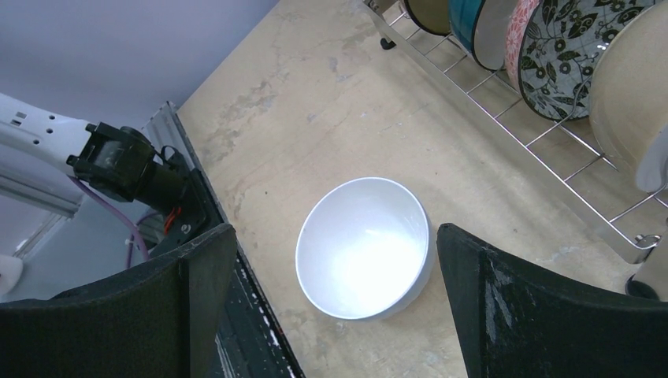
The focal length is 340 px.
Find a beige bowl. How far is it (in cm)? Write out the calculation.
Position in the image: (629, 82)
Edges: (629, 24), (629, 176)
Span in the image = 176 − 24 = 152 px
Real span ≈ 8.0 cm
Depth = focal length × real span / span in the image = 340 × 8.0 / 152 = 17.9 cm
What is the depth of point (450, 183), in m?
0.32
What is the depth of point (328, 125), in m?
0.45
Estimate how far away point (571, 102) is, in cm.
25.4
